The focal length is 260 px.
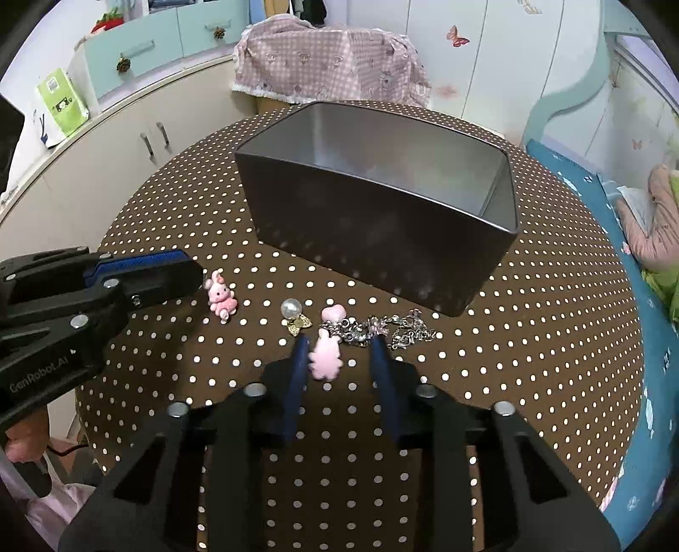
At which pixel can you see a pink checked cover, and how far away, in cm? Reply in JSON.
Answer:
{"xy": [331, 64], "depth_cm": 66.4}

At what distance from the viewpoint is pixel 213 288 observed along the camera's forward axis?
0.14m

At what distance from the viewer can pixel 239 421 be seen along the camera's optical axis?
0.198 ft

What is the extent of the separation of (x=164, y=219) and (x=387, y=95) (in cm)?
117.0

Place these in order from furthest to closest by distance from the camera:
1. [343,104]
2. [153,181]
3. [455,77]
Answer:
[455,77]
[153,181]
[343,104]

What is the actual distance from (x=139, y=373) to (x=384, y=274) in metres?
0.16

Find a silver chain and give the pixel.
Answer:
(382, 331)

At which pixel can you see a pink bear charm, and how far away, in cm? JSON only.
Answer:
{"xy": [325, 359], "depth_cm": 12.0}

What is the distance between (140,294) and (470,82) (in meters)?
1.60

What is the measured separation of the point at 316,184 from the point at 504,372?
0.462ft

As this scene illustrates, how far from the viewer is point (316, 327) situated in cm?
13.7

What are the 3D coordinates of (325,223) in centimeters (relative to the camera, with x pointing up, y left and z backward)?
(2.7, 0.7, -13.0)

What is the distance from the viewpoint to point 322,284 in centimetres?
15.3

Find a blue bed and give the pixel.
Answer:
(640, 296)

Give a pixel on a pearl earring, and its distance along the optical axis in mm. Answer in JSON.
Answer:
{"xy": [293, 309], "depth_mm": 134}

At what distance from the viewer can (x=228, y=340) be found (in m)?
0.13

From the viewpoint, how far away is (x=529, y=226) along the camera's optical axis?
0.19 metres

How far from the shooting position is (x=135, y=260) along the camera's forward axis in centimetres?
10.0

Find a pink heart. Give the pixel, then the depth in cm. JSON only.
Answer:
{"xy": [333, 313], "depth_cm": 13.2}

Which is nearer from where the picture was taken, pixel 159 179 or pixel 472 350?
pixel 472 350

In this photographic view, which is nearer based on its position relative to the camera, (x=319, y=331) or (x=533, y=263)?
(x=319, y=331)

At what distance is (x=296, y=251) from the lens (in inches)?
6.38

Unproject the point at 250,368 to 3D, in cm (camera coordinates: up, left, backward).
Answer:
(-4.7, 4.5, -12.3)
